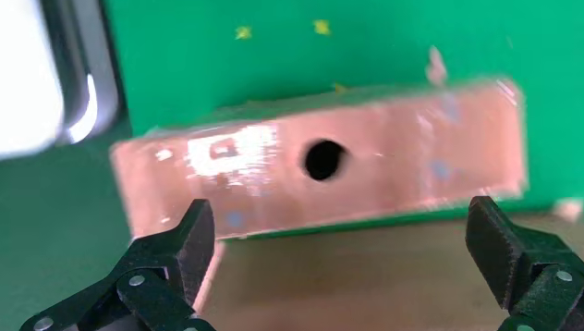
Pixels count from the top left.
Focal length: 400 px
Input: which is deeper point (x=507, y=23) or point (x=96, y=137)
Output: point (x=96, y=137)
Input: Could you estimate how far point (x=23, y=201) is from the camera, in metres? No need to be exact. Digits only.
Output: 0.46
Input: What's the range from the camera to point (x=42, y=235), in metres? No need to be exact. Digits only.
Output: 0.47
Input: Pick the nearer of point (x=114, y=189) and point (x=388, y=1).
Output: point (x=388, y=1)
